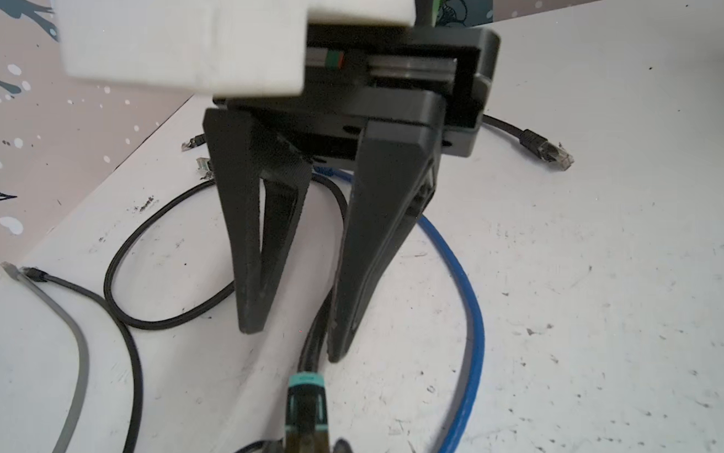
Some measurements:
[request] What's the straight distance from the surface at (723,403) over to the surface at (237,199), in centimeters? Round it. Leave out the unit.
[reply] 21
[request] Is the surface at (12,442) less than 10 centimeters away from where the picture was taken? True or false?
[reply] false
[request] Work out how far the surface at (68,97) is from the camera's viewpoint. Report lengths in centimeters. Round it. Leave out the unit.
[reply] 49
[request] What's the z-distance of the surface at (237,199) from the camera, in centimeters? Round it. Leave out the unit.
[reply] 13
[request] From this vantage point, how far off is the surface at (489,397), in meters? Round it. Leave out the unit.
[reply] 0.19
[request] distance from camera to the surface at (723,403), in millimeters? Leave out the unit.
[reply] 176
